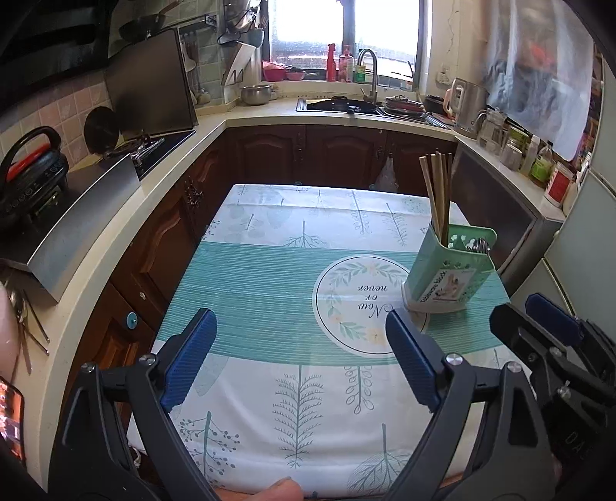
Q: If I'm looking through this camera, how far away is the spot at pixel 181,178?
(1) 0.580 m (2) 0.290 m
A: (1)
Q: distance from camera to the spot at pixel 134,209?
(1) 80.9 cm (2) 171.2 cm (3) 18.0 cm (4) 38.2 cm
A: (4)
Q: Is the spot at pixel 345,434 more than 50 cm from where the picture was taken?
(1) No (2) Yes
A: (1)
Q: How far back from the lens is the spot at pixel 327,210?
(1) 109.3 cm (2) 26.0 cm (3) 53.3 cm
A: (3)
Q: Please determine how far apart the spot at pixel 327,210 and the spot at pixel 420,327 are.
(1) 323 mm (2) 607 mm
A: (1)
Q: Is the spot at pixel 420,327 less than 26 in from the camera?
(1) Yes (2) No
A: (1)
